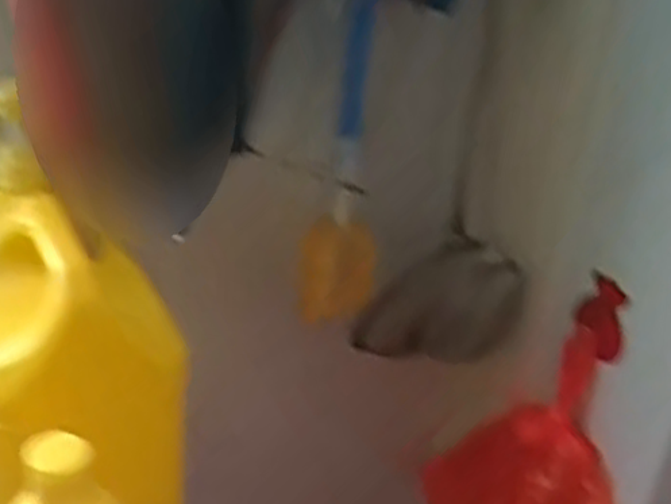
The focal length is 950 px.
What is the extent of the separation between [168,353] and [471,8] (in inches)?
10.86

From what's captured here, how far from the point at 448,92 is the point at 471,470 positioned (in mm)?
310

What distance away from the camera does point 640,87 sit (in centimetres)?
58.8

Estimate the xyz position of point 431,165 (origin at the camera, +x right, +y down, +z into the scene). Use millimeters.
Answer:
(67, -60, 669)

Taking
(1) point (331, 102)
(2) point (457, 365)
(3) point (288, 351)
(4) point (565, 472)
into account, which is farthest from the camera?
(3) point (288, 351)

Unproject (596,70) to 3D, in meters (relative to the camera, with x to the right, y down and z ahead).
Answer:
(0.163, -0.113, 0.610)

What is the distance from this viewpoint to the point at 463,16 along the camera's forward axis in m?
0.595

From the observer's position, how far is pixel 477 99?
637mm

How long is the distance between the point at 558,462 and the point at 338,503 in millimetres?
315

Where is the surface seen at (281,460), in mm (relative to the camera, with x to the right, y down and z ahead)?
(-56, 215, 970)

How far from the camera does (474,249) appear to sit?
69.1 centimetres

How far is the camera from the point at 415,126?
0.653m

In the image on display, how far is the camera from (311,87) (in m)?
0.581

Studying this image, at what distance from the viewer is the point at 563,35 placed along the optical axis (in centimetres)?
62.3

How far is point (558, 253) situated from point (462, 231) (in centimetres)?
7.0

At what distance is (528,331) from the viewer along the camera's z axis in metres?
0.733

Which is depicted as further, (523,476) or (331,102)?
(523,476)

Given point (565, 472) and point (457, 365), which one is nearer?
point (565, 472)

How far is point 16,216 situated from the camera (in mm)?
542

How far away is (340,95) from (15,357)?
9.95 inches

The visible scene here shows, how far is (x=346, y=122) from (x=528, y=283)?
0.206 metres

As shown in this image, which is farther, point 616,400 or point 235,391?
point 235,391

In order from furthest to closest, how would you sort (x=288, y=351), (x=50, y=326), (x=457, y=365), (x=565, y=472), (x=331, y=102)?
1. (x=288, y=351)
2. (x=457, y=365)
3. (x=565, y=472)
4. (x=331, y=102)
5. (x=50, y=326)
